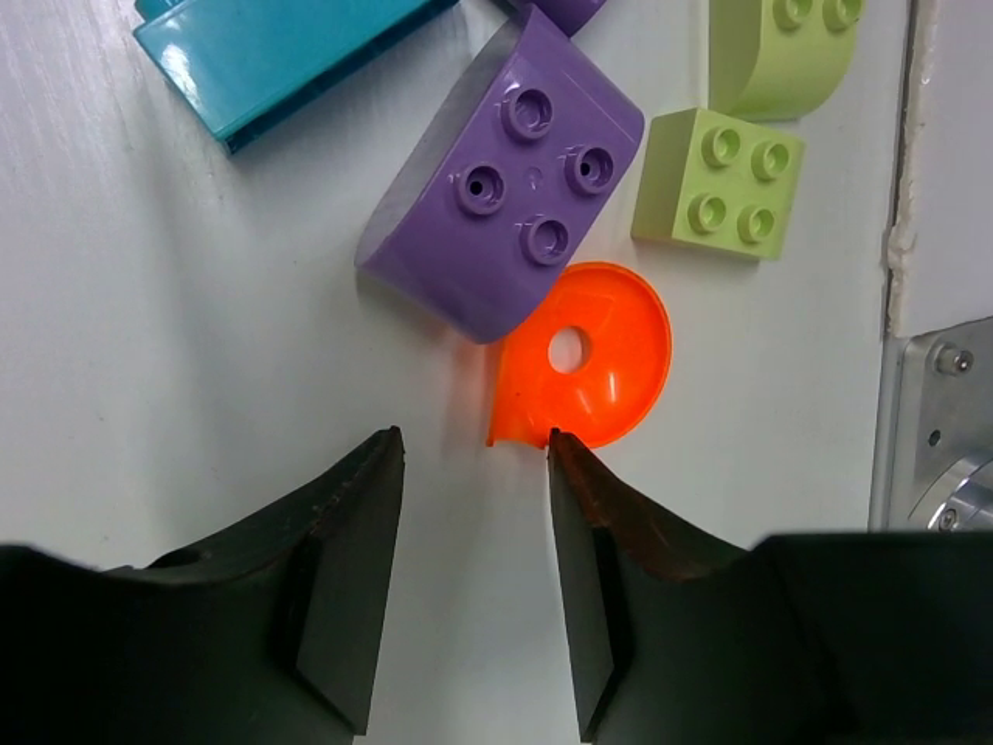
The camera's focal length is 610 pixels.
Measure how far the purple rounded lego at <505, 194> is from the gripper's fingertips. Distance is 6.5 cm.
gripper axis vs the teal lego at <278, 45>: inside 4.7 cm? Return a boolean. False
How much left-right adjustment before the fingers are lined up with the flat orange round lego at <585, 359>? It's 3.0 cm right.
By how much should the gripper move forward to bring its tips level with the teal lego at <278, 45>? Around 2.4 cm to go.
Can you tell how far the flat orange round lego at <585, 359> is from the camera? I'd say 16.5 cm.
